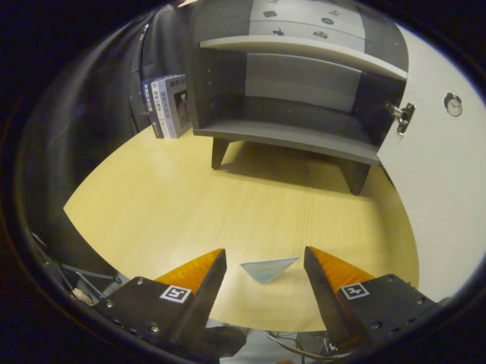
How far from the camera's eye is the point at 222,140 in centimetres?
33.7

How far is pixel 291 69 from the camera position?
0.350 meters

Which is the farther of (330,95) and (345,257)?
(330,95)

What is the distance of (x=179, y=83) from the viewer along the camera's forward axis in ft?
1.337

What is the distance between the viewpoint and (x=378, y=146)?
23.8 centimetres

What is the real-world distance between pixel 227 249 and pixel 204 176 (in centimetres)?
19.0

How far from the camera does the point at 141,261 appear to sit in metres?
0.219

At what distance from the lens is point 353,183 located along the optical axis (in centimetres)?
29.1

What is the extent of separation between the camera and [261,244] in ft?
0.783

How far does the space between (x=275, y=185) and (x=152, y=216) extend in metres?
0.257

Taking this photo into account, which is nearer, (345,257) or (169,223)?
(345,257)

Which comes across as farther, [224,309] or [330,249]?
[330,249]

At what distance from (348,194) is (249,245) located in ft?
0.766

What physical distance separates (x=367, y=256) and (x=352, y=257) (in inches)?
1.18

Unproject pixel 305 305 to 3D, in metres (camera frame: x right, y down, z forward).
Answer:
(0.079, 0.198, 0.156)

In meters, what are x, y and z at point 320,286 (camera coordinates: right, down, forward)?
(0.053, 0.087, 0.087)

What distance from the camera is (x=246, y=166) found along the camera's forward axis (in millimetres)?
373
